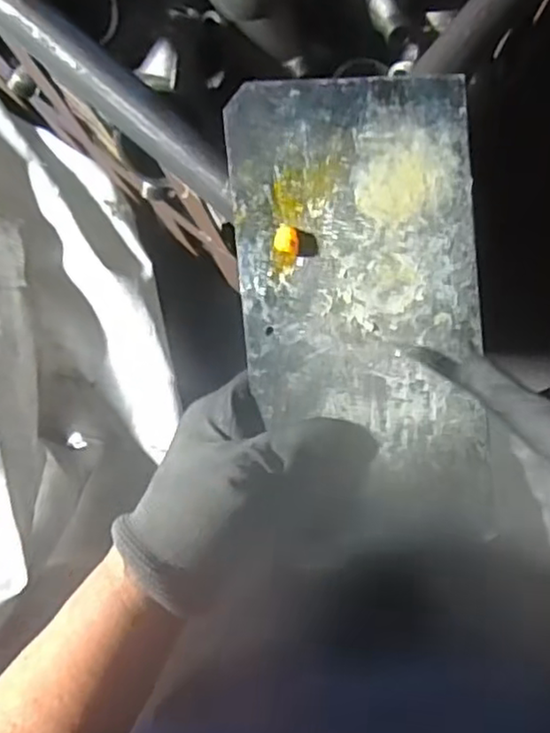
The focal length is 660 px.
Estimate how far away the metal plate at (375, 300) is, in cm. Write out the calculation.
Edge pixels: (342, 78), (372, 530)
Real size ≈ 22.6 cm
Size in the image = √((372 − 342)² + (530 − 78)²) = 453 px
Depth = focal length × real size / size in the image = 660 × 22.6 / 453 = 32.9 cm
